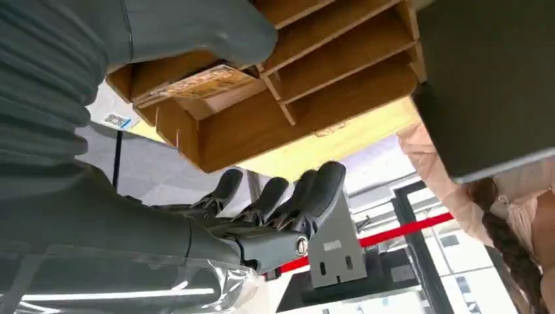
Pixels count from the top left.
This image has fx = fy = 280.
**Question:** I'd like to know which is nearer the camera: the surface at (432, 240) or the patterned card seen at (197, 84).
**Answer:** the patterned card seen at (197, 84)

**Question:** Has the surface at (186, 171) got more than 900 mm of space between it and the camera?
**Answer:** yes

**Question:** What is the Euclidean distance between the surface at (463, 148) and the patterned card seen at (197, 84)?
**Answer:** 173 mm

**Question:** How much farther from the viewer is the surface at (529, 217) than the surface at (463, 148)?
**Answer:** 430 mm

**Question:** What distance separates the surface at (149, 87) from the camera?
**Answer:** 206 mm

**Question:** Measured from the camera, is the surface at (442, 78) farther than the surface at (305, 129)?
**Answer:** no

**Question:** Distance, the surface at (432, 240) to the surface at (529, 217)?
**Answer:** 3148 mm

